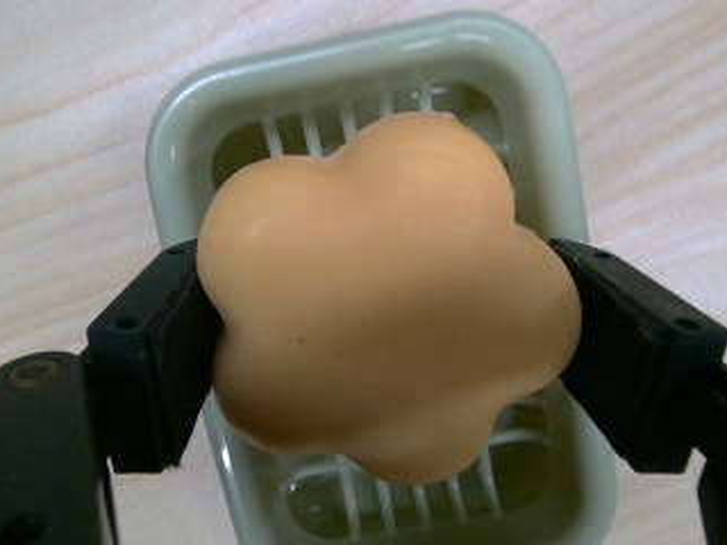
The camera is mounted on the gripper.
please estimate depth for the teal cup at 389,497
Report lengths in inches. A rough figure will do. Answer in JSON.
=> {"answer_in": null}
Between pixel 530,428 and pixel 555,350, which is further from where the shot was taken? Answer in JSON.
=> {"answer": "pixel 530,428"}
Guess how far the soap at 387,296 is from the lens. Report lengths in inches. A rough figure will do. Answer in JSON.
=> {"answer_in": 3}
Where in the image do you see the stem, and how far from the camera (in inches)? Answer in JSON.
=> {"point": null, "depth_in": null}
